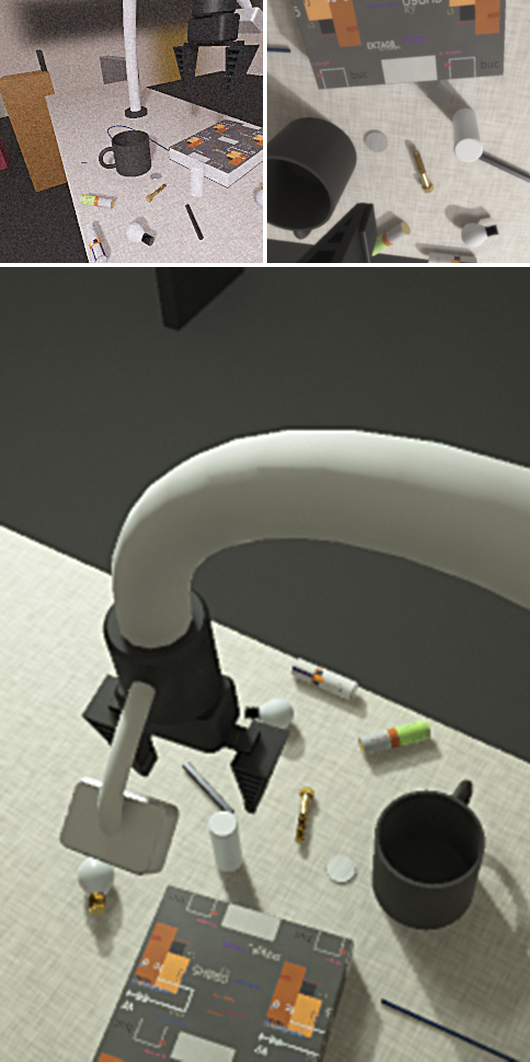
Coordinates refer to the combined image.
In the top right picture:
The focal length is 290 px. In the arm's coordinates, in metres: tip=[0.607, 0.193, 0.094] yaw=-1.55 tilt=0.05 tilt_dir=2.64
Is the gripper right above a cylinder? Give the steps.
Cylinder: at (467, 135)
Spot straight below the gripper: (455, 85)
Error right in the picture ≈ 0.009 m
Error up in the picture ≈ -0.022 m
Picture right, in the arm's axes = (cos(yaw), sin(yaw)) = (cos(-1.55), sin(-1.55)) = (0.021, -1.000)
Picture up, in the arm's axes = (-sin(yaw), cos(yaw)) = (1.000, 0.021)
Move = error right × picture right + error up × picture up = 0.009 × (0.021, -1.000) + (-0.022) × (1.000, 0.021) = (-0.022, -0.009) m
Goal = tip + move = (0.607, 0.193) + (-0.022, -0.009) = (0.585, 0.184) m
Distance to move = √((-0.022)² + (-0.009)²) = 0.024 m
Lined up (within 0.02 m)? 0.024 ≥ 0.02, so no
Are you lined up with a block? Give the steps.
Block: at (440, 92)
Spot straight below the gripper: (455, 85)
Error right in the picture ≈ -0.014 m
Error up in the picture ≈ -0.002 m
Picture right, in the arm's axes = (cos(yaw), sin(yaw)) = (cos(-1.55), sin(-1.55)) = (0.021, -1.000)
Picture up, in the arm's axes = (-sin(yaw), cos(yaw)) = (1.000, 0.021)
Move = error right × picture right + error up × picture up = -0.014 × (0.021, -1.000) + (-0.002) × (1.000, 0.021) = (-0.002, 0.014) m
Goal = tip + move = (0.607, 0.193) + (-0.002, 0.014) = (0.605, 0.207) m
Distance to move = √((-0.002)² + 0.014²) = 0.014 m
Lined up (within 0.02 m)? 0.014 < 0.02, so yes
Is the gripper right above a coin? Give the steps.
Coin: at (376, 141)
Spot straight below the gripper: (455, 85)
Error right in the picture ≈ -0.083 m
Error up in the picture ≈ -0.060 m
Picture right, in the arm's axes = (cos(yaw), sin(yaw)) = (cos(-1.55), sin(-1.55)) = (0.021, -1.000)
Picture up, in the arm's axes = (-sin(yaw), cos(yaw)) = (1.000, 0.021)
Move = error right × picture right + error up × picture up = -0.083 × (0.021, -1.000) + (-0.060) × (1.000, 0.021) = (-0.062, 0.082) m
Goal = tip + move = (0.607, 0.193) + (-0.062, 0.082) = (0.545, 0.275) m
Distance to move = √((-0.062)² + 0.082²) = 0.103 m
Lined up (within 0.02 m)? 0.103 ≥ 0.02, so no
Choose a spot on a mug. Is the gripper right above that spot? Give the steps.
Mug: at (292, 184)
Spot straight below the gripper: (455, 85)
Error right in the picture ≈ -0.179 m
Error up in the picture ≈ -0.105 m
Picture right, in the arm's axes = (cos(yaw), sin(yaw)) = (cos(-1.55), sin(-1.55)) = (0.021, -1.000)
Picture up, in the arm's axes = (-sin(yaw), cos(yaw)) = (1.000, 0.021)
Move = error right × picture right + error up × picture up = -0.179 × (0.021, -1.000) + (-0.105) × (1.000, 0.021) = (-0.109, 0.177) m
Goal = tip + move = (0.607, 0.193) + (-0.109, 0.177) = (0.498, 0.370) m
Distance to move = √((-0.109)² + 0.177²) = 0.208 m
Lined up (within 0.02 m)? 0.208 ≥ 0.02, so no
